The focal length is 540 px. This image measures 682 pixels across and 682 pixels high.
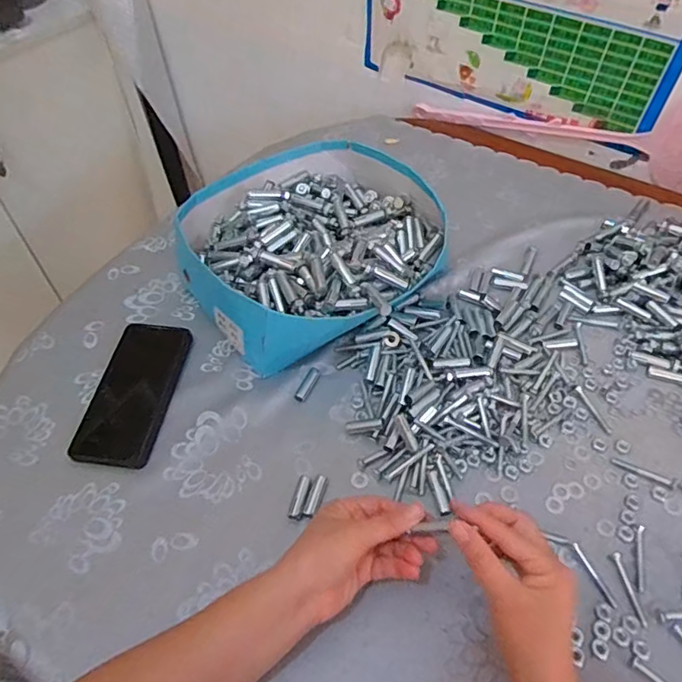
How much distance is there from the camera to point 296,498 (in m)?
0.488

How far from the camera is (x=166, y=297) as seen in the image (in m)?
0.661

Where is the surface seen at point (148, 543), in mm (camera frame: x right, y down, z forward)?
(-168, 176, 469)

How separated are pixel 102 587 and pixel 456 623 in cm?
29.2

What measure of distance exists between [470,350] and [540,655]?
1.010 feet

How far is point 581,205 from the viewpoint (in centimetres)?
74.8

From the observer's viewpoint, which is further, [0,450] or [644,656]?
[0,450]

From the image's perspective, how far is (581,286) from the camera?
651 mm

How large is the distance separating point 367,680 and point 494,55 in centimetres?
81.4

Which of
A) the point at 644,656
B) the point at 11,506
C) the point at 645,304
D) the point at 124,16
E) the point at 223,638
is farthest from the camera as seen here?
the point at 124,16

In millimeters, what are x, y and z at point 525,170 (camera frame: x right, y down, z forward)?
(279, -257, 817)

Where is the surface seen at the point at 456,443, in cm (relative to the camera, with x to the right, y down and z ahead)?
(11.0, 9.8, 51.6)

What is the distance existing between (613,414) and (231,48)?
1070mm

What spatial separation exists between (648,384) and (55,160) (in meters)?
1.188

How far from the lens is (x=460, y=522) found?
15.43 inches

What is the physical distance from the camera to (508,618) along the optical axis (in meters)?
0.355

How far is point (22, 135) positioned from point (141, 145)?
0.254 meters

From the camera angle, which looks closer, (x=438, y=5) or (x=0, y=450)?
(x=0, y=450)

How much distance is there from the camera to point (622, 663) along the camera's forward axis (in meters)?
0.410

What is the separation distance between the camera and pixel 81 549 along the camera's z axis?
1.531 ft

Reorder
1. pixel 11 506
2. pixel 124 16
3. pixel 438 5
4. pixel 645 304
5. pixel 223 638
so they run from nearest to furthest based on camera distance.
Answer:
1. pixel 223 638
2. pixel 11 506
3. pixel 645 304
4. pixel 438 5
5. pixel 124 16

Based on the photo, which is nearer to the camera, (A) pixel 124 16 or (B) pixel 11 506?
(B) pixel 11 506

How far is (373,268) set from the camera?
0.559m
